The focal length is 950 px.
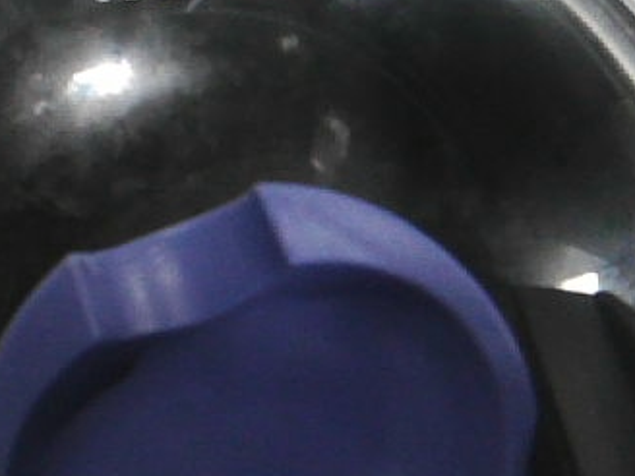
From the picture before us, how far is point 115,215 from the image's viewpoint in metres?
0.14

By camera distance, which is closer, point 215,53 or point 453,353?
point 453,353

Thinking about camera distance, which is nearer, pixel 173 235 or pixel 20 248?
pixel 173 235

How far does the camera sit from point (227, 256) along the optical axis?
9.4 centimetres

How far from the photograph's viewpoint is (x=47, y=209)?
0.14 m

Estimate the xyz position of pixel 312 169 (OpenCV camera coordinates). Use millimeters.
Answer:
(-1, -10, 140)

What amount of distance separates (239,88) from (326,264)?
0.180 feet

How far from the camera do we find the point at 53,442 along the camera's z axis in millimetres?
93

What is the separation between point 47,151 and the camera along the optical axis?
136 mm

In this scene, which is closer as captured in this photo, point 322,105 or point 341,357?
point 341,357

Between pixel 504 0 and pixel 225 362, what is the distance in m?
0.08

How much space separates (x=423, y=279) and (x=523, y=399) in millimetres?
15

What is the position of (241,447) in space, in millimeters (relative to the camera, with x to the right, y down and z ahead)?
(-8, 20, 97)

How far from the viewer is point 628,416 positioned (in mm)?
93

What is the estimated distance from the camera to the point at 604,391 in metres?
0.10

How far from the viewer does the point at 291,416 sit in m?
0.10

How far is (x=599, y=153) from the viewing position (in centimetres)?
15.3

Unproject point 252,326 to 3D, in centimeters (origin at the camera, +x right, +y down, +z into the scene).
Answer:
(-0.6, 0.9, 9.4)

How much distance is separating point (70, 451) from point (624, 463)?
0.05m

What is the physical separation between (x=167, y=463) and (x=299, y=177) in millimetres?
55

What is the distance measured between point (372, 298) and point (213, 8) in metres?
0.06
